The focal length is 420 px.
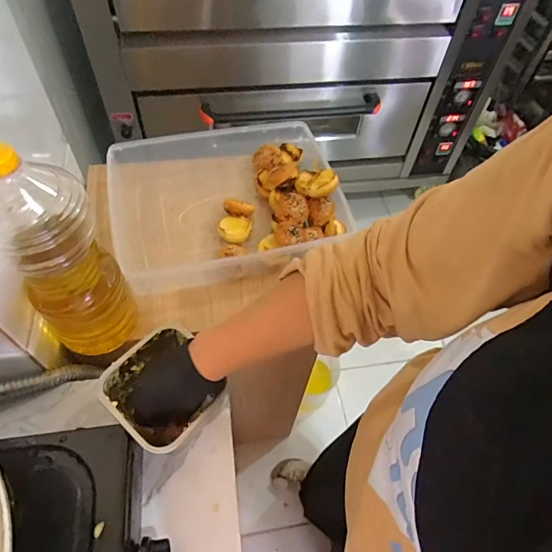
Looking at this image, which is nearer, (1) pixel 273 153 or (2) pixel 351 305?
(2) pixel 351 305

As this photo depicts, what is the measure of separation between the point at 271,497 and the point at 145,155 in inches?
35.90

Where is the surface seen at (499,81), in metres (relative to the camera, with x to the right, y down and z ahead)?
(0.759, -0.660, 1.415)

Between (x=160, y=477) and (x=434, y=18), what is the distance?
1.20 metres

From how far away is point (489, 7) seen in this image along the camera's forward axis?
102.1 centimetres

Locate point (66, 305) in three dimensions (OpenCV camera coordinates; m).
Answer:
(-0.235, 0.033, 0.466)

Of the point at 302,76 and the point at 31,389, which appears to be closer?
the point at 31,389

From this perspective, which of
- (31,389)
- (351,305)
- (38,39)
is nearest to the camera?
(351,305)

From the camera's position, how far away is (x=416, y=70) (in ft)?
3.91

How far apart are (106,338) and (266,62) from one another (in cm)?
97.2

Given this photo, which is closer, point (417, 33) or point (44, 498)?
point (44, 498)

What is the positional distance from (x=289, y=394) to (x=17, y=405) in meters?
0.76

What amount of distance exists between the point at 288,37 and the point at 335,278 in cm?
95.2

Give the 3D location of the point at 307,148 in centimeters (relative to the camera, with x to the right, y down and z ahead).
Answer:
(6.0, -24.4, 79.9)

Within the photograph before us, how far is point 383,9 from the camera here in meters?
1.09

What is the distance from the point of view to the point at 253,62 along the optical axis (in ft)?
3.91

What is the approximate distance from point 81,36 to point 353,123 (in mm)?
778

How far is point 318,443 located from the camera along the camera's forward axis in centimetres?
117.4

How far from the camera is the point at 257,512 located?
1.09 meters

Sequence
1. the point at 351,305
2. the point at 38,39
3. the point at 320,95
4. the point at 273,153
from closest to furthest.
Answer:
the point at 351,305, the point at 273,153, the point at 38,39, the point at 320,95

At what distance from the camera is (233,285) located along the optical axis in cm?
63.7

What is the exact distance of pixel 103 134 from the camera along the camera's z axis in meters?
1.24

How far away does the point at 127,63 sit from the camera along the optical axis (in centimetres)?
110.4
